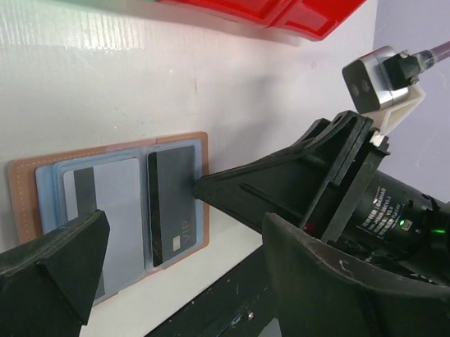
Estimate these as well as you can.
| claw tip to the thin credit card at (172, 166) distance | 97 millimeters |
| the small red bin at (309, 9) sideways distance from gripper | 102 millimeters to the right |
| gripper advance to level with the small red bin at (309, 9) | 208 millimeters |
